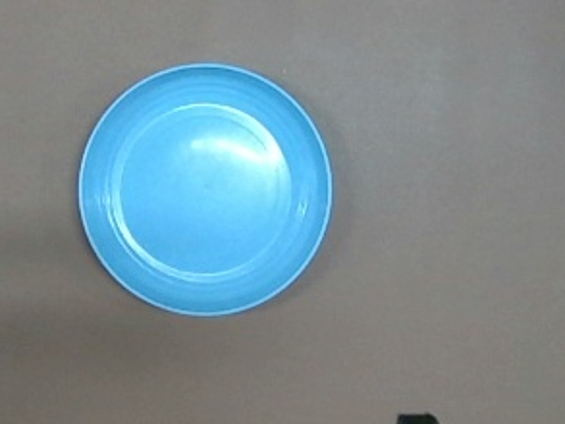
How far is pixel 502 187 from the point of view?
2.045ft

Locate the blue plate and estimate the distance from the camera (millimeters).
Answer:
(203, 189), 599 millimeters

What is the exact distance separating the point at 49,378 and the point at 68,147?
18.8 centimetres

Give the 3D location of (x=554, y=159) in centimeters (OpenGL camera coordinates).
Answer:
(22.1, 4.5, -62.5)

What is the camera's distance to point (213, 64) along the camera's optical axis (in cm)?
57.4

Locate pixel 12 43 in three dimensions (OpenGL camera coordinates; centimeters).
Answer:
(-21.9, 13.7, -58.2)

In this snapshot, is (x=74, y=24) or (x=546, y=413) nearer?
(x=74, y=24)

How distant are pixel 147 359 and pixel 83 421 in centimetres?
7.2

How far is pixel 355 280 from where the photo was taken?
0.62m

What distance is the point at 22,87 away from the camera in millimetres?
585

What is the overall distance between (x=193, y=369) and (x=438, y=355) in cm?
19.9

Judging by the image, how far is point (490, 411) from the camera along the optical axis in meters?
0.63

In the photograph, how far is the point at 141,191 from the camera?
593 mm

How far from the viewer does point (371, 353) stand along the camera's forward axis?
2.044ft

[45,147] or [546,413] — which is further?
[546,413]

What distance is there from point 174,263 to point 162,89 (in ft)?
0.46

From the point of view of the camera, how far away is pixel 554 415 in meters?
0.64
